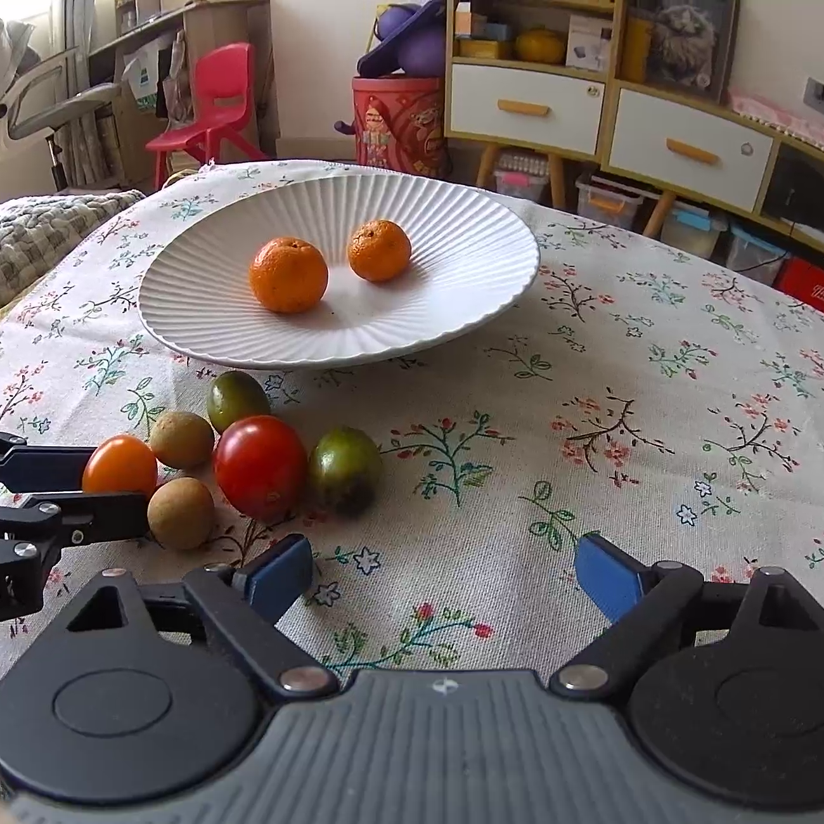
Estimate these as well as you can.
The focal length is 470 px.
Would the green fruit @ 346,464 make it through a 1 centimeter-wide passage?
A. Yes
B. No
B
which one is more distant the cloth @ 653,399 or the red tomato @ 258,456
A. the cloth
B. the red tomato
A
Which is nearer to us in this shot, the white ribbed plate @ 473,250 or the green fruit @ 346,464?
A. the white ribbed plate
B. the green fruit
B
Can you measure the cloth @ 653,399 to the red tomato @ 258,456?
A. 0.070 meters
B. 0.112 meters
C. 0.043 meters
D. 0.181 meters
D
